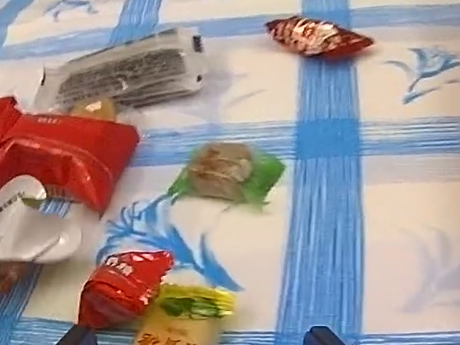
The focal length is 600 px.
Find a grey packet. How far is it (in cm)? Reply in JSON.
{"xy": [126, 71], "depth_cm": 28.2}
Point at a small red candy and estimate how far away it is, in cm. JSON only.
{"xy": [126, 284], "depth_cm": 17.5}
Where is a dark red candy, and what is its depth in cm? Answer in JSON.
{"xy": [314, 38], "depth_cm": 28.4}
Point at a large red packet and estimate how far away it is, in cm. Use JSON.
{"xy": [47, 151], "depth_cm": 23.1}
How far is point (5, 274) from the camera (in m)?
0.211
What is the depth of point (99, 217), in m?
0.236
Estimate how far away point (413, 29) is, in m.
0.295
